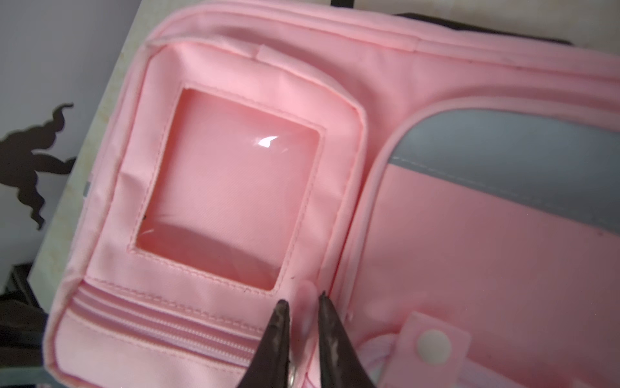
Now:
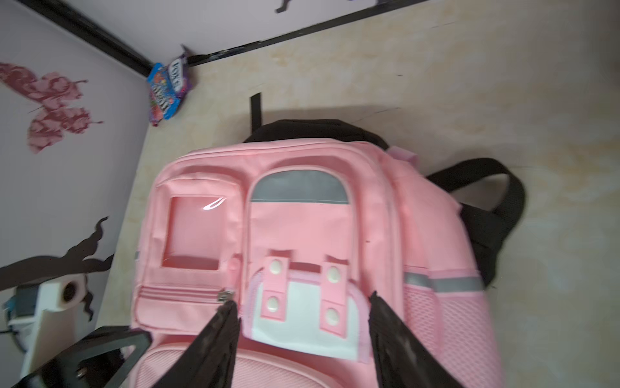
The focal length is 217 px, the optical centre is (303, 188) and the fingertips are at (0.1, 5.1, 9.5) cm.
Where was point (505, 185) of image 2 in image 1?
out of view
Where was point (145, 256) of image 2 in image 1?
[99, 212]
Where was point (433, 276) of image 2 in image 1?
out of view
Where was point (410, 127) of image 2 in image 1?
out of view
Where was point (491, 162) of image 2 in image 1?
out of view
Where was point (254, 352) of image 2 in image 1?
out of view
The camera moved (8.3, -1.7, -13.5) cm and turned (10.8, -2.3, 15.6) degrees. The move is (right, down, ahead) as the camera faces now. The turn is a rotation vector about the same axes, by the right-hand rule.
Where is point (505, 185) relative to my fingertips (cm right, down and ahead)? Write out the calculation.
Match in image 1: out of view, so can't triangulate
Depth by eye ≈ 21.8 cm
Right of the camera = (x - centre x) · depth / focal length = (505 - 303) · 21.8 / 217 = 20.3 cm
Down from the camera = (y - centre y) · depth / focal length = (185 - 188) · 21.8 / 217 = -0.3 cm
Offset = (right, down, depth) - fingertips = (20.3, -0.3, 21.8) - (0.1, 5.1, 9.5) = (20.2, -5.4, 12.3) cm
Would closing now pinch that exact spot? no
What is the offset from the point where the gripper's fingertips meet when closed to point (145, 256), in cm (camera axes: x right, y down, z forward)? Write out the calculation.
Match in image 1: (99, 212)
Lens distortion: small
Without the rotation = (99, 212) rotated by (-10.8, 2.3, -15.6) degrees = (122, 308)
Parallax in y = 308 - 256 = 52 px
Pixels from centre = 308 - 188 = 120 px
Depth = (focal length · move down - pixels from centre · move ahead) / parallax = (217 · (-1.7) - 120 · (-13.5)) / 52 = (-368.9 - (-1620)) / 52 = 1251.1 / 52 = 24.1 cm
Right of the camera ≈ -17.6 cm
Down from the camera ≈ 7.0 cm
Offset = (right, down, depth) - fingertips = (-17.6, 7.0, 24.1) - (0.1, 5.1, 9.5) = (-17.7, 1.9, 14.6) cm
Would closing now pinch that exact spot? no
